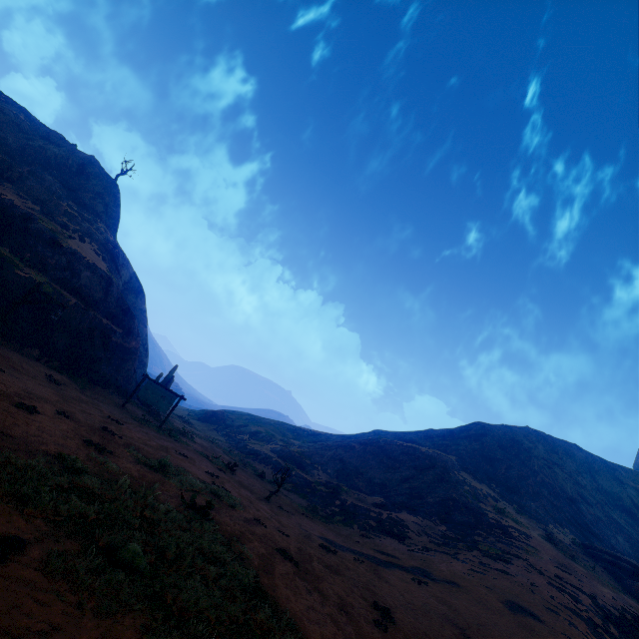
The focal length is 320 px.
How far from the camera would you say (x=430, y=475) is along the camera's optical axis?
31344 millimetres

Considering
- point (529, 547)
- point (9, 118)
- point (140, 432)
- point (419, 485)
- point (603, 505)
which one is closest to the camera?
point (140, 432)

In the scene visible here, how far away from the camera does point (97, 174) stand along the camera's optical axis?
134 feet

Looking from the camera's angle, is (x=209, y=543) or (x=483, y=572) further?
(x=483, y=572)

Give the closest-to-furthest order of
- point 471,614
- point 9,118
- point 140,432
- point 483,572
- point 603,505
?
1. point 471,614
2. point 140,432
3. point 483,572
4. point 9,118
5. point 603,505

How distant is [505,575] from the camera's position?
16.5 m

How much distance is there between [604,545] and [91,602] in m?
45.0

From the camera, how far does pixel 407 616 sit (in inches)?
372

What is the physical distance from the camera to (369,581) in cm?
1080

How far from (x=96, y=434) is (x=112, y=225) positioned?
134 feet

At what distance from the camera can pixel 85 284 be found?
72.9 ft

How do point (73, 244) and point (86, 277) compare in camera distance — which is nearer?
point (86, 277)

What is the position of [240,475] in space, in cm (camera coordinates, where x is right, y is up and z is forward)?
(-483, -950, 1942)

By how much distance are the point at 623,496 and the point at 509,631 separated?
5117cm

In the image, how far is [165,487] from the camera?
859 cm

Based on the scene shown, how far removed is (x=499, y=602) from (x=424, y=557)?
13.7ft

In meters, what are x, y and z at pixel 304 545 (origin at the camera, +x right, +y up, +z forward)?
(-0.54, -7.84, 11.08)

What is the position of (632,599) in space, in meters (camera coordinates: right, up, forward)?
(20.54, -18.38, 20.97)

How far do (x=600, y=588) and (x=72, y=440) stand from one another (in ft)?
90.3

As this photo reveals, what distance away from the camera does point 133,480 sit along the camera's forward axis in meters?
7.62

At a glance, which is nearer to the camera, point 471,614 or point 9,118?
point 471,614

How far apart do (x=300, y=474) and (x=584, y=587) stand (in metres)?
20.1

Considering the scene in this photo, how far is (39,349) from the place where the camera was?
1603 cm
